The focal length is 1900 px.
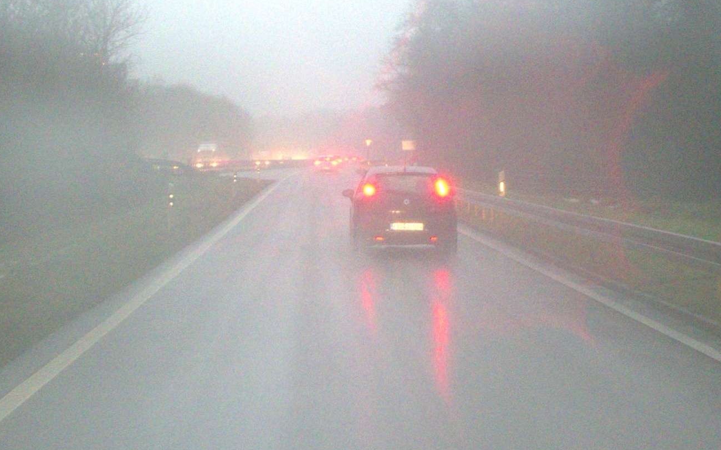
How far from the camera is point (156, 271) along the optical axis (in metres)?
25.9

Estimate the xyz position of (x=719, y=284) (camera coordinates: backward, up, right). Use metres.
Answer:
(-21.64, -0.67, 4.07)

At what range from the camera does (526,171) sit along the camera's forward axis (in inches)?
1594

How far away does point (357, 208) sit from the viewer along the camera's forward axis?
29145 millimetres

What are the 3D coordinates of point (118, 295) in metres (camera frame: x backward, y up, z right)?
(-20.91, -0.77, -2.66)

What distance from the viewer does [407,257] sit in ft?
95.8

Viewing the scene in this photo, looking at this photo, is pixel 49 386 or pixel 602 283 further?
pixel 602 283

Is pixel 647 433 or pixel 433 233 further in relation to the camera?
pixel 433 233

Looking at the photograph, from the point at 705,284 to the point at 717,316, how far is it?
3021 mm

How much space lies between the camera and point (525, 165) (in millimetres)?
40569

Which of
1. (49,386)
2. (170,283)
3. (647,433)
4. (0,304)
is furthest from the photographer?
(170,283)

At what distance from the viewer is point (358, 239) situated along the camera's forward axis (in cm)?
2919

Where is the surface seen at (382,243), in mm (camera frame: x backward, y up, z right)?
(-29269, -278, 329)

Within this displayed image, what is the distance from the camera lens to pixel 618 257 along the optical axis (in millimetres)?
27261

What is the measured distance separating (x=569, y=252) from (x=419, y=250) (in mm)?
2509

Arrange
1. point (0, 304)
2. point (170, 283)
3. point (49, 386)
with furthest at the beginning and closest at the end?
1. point (170, 283)
2. point (0, 304)
3. point (49, 386)

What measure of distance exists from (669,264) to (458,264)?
5.03 m

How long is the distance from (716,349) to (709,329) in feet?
6.98

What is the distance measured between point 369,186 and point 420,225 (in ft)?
3.22

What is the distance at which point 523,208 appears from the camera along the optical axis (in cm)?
4052

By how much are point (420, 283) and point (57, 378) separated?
16.5 m

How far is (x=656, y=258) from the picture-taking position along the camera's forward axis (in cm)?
2654

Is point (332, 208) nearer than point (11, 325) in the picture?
No
